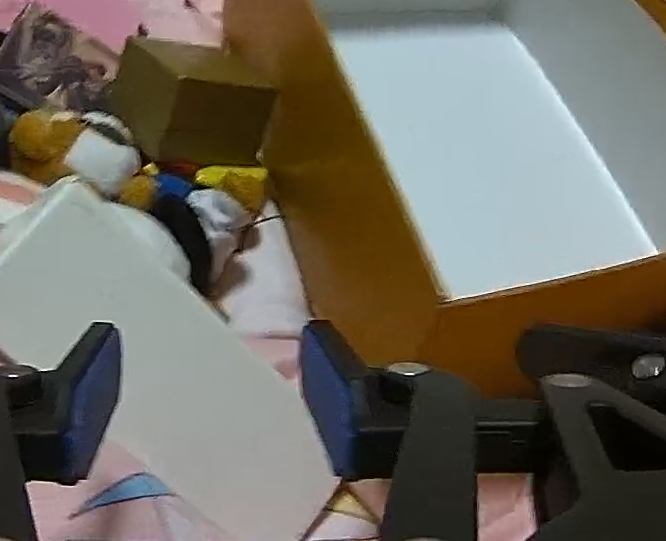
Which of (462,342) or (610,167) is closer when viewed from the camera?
(462,342)

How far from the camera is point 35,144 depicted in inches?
10.80

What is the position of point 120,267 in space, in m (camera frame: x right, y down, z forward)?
(-0.070, 0.000, 0.239)

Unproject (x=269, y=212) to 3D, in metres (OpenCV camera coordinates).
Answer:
(-0.031, -0.028, 0.356)

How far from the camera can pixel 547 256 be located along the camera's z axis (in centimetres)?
37.7

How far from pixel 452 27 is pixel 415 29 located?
1.10 inches

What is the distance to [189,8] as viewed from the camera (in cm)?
43.8

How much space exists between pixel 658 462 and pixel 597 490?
0.055ft

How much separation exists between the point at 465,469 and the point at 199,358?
0.578 ft

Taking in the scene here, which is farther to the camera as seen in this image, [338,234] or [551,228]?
[551,228]

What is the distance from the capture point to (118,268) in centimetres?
23.8

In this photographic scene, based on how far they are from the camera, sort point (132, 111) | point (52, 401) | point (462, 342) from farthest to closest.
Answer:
point (132, 111) → point (462, 342) → point (52, 401)

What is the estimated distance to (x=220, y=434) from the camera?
24.6cm

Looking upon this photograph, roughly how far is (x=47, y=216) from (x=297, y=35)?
0.135 metres

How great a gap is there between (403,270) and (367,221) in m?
0.030

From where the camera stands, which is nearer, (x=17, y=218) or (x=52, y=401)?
(x=52, y=401)

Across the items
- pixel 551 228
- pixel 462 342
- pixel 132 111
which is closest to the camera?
pixel 462 342

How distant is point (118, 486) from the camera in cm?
21.1

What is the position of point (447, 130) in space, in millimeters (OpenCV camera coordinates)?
(67, -79, 420)

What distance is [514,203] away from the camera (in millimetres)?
397

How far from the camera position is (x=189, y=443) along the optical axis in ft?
0.784

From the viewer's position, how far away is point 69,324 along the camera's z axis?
0.744 ft

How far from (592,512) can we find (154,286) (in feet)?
0.637
